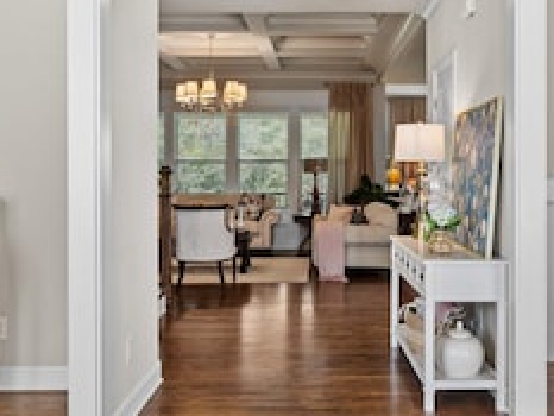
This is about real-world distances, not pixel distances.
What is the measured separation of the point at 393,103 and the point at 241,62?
2260 millimetres

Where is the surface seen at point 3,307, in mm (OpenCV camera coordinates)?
(-1459, 531, 4433)

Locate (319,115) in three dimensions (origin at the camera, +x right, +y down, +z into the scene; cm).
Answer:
(65, -139, 1203)

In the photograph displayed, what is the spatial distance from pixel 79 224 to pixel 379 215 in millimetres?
6518

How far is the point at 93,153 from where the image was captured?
3.31 m

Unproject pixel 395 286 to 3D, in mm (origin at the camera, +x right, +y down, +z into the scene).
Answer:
(755, 491, 5091)

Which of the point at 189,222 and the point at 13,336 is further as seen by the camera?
the point at 189,222

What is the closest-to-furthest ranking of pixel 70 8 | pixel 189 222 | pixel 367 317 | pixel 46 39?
pixel 70 8 < pixel 46 39 < pixel 367 317 < pixel 189 222

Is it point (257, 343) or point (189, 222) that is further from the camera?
point (189, 222)

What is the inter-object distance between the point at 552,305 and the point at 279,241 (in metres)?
7.03

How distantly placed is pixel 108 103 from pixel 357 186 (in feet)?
27.5

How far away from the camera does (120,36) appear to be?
371 cm

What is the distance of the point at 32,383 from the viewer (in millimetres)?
4427

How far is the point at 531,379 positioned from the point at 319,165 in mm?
8302

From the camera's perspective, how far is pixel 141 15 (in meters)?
4.16

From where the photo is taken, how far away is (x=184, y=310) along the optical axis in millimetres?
6880

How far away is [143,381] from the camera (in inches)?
163

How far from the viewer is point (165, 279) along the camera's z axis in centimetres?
677

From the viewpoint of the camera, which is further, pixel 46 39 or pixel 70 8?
pixel 46 39

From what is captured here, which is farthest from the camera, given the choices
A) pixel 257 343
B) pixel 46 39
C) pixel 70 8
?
pixel 257 343

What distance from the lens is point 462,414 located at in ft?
12.8

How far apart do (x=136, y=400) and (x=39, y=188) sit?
1.27 meters

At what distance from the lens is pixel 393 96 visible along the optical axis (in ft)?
36.2
